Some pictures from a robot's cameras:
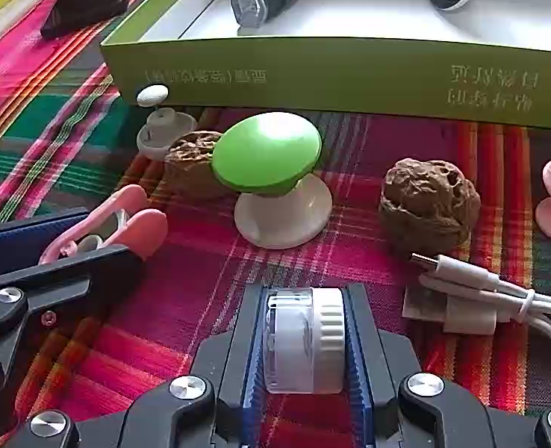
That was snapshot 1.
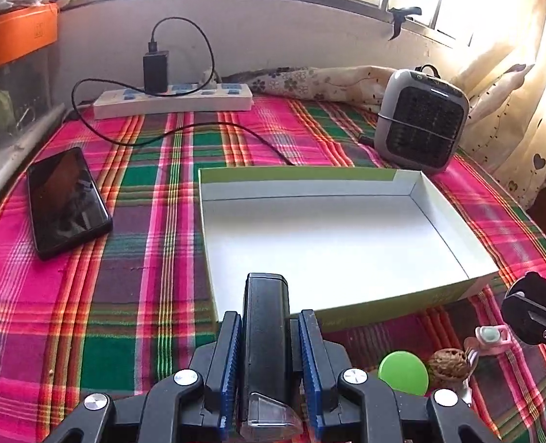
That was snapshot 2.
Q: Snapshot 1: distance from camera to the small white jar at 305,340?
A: About 103mm from the camera.
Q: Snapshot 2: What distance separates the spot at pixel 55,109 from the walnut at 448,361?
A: My estimate is 671mm.
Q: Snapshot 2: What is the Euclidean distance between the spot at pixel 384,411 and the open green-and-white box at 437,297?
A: That's roughly 171mm.
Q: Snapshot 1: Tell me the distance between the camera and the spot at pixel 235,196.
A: Its depth is about 166mm.
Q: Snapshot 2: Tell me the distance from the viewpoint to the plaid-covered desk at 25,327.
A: It's about 149mm away.
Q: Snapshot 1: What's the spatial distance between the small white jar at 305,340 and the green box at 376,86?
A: 104mm or so.
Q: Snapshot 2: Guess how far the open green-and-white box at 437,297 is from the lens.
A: It's about 198mm away.
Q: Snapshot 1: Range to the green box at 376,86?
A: Close to 165mm.
